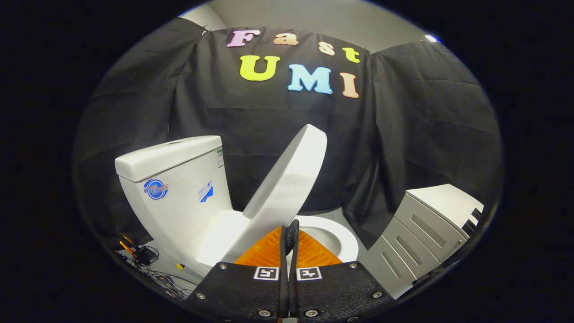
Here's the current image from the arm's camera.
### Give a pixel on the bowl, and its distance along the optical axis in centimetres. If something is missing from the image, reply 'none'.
(331,237), 42.5 centimeters

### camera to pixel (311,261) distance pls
7.9 centimeters

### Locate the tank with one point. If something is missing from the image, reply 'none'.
(179,188)

